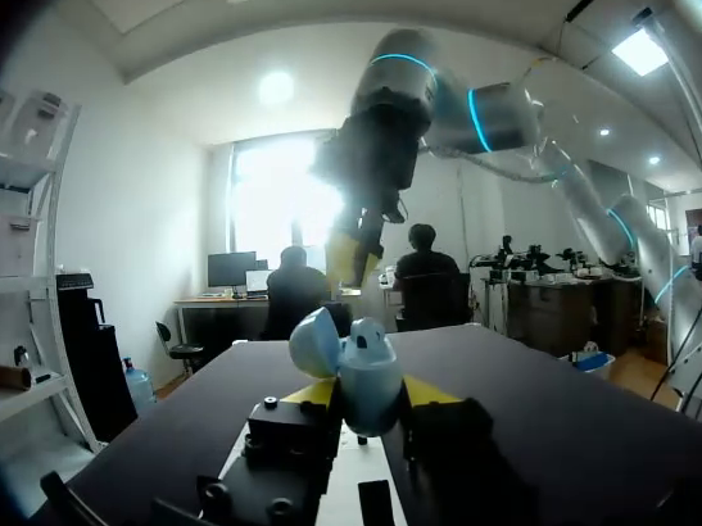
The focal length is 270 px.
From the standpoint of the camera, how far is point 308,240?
282.7 centimetres

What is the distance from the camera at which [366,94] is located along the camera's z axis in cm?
25.0

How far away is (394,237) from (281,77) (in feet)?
6.55

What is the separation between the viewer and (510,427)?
21.7 centimetres

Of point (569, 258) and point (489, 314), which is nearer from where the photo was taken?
point (569, 258)

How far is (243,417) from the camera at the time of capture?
0.29 metres

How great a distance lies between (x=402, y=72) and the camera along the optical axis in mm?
239

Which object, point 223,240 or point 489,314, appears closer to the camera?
point 489,314

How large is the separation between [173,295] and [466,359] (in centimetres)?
253.8

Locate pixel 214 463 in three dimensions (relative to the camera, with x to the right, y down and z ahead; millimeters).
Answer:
(-143, 200, 191)

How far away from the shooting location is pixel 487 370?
0.39 metres

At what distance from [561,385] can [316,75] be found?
2.48m

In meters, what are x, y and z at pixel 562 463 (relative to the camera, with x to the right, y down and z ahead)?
(0.186, 0.178, 0.132)

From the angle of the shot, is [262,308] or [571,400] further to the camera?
[262,308]

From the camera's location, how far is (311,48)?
155.0 centimetres

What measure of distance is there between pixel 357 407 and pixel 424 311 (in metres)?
1.64

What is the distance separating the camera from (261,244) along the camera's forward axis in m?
2.85

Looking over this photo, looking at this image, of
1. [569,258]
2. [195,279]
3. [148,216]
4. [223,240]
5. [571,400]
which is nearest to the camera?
[571,400]

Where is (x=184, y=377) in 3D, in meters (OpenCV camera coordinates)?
(-1.584, 1.042, 2.012)

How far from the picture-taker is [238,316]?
2.46 m

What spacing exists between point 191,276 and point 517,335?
312.7 centimetres

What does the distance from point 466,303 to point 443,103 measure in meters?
1.57

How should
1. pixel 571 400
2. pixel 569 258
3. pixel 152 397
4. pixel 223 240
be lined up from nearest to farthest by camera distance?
pixel 571 400
pixel 152 397
pixel 569 258
pixel 223 240
